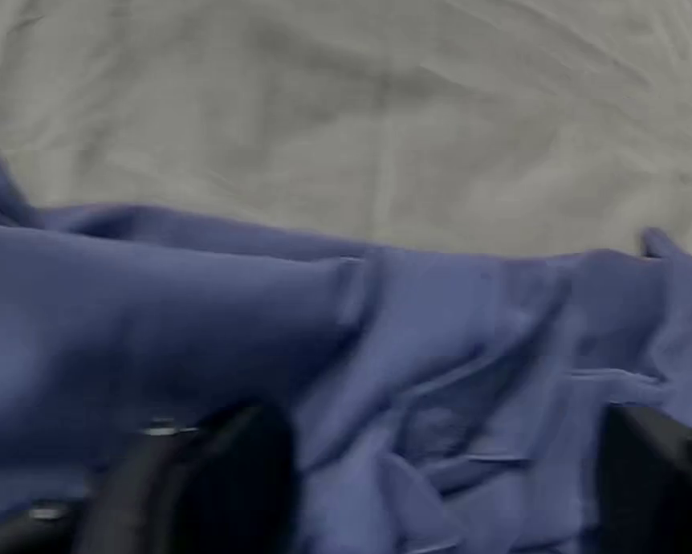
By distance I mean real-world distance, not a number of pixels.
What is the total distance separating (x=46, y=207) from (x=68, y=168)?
1.5cm

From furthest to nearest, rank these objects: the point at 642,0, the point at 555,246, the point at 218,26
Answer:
the point at 642,0, the point at 555,246, the point at 218,26

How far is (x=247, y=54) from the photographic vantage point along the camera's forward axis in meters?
0.16

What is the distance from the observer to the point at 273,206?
14.4 cm

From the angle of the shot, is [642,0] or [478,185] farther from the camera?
[642,0]

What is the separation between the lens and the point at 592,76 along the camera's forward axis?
26.4 cm

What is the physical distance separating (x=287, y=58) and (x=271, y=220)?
2.94 inches

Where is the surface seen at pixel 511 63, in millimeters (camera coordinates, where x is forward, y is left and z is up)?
(228, -92, 121)

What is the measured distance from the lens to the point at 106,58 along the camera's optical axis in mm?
140

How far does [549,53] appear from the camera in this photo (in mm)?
252

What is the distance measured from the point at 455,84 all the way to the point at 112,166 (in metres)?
0.16

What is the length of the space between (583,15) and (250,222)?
351mm

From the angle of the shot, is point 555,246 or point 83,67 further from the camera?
point 555,246

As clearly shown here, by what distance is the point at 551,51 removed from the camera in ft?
0.84

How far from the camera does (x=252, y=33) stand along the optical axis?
16.8cm

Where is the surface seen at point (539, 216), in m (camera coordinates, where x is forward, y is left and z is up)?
(0.187, -0.085, 0.026)

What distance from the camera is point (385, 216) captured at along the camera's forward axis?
0.518 ft

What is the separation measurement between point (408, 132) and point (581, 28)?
9.51 inches

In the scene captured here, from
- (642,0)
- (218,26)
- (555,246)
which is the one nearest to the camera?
(218,26)

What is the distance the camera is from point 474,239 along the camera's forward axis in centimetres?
16.8

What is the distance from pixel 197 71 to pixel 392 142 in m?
0.08

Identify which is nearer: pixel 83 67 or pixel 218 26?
pixel 83 67

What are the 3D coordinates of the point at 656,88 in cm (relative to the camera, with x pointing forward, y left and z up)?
(30.6, -26.4, 15.8)
